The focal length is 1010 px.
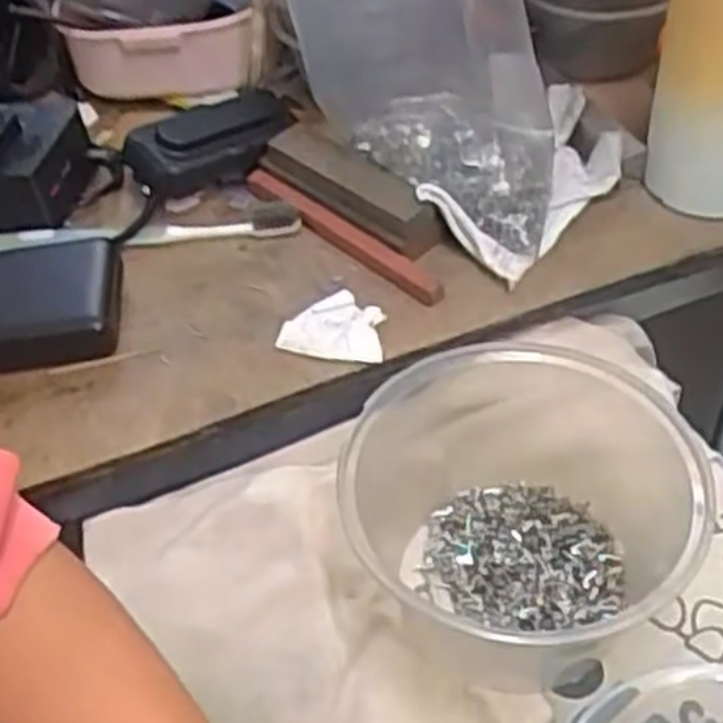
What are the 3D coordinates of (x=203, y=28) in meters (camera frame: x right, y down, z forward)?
(-0.099, -0.209, 0.627)

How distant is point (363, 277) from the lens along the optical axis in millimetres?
547

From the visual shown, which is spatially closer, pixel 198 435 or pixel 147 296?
pixel 198 435

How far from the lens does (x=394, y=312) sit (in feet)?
1.757

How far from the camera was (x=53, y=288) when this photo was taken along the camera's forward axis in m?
0.539

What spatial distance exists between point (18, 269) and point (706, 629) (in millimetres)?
390

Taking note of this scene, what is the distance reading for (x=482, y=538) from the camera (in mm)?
470

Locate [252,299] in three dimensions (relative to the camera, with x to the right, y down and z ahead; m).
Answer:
(-0.059, -0.034, 0.543)

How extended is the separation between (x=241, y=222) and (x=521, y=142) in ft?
0.543

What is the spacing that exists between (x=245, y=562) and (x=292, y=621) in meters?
0.036

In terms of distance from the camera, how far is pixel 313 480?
478 millimetres

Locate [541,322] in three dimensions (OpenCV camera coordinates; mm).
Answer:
(95, -20, 534)

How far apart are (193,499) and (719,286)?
0.333 metres

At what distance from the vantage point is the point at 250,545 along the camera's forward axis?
460mm

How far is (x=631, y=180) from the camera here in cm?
57.8

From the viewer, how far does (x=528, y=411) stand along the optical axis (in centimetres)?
50.8

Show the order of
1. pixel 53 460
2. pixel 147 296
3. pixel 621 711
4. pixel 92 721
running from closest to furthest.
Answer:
pixel 92 721
pixel 621 711
pixel 53 460
pixel 147 296

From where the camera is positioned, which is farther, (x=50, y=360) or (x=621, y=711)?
(x=50, y=360)

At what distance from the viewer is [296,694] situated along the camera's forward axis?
16.60 inches

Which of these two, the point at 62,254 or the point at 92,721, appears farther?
the point at 62,254

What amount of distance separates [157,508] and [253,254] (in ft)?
0.515

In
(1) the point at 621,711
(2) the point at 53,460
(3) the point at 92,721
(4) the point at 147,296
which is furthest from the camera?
(4) the point at 147,296

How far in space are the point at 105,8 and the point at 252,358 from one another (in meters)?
0.273
